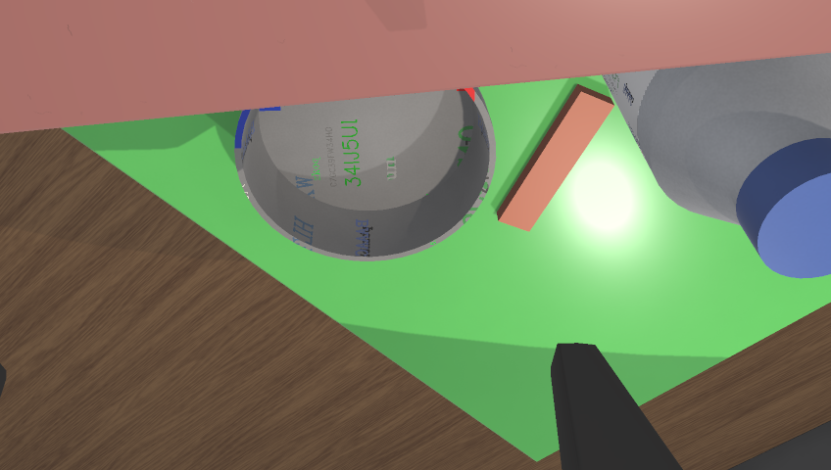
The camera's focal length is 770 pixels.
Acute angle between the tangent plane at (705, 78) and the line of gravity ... 29 degrees
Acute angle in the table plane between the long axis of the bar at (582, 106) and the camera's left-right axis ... 66 degrees
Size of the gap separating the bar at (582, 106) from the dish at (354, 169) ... 2.6 cm
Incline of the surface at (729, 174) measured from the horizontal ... 61 degrees
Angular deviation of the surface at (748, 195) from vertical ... 0 degrees
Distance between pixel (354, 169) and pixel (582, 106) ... 9.1 cm
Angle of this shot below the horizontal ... 52 degrees
